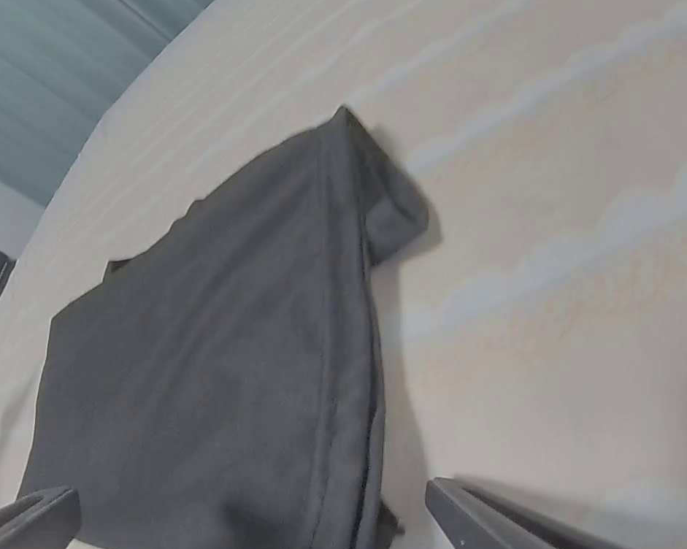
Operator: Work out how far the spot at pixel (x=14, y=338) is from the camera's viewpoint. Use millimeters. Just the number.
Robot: 482
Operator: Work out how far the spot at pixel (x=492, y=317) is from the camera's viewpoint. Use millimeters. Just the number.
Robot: 119
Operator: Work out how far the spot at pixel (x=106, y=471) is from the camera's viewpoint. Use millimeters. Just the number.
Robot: 152
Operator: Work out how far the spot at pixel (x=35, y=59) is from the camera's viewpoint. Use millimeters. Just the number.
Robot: 1302
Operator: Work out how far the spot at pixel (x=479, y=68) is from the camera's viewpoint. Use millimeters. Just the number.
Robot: 178
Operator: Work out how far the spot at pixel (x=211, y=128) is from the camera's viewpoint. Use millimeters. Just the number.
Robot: 348
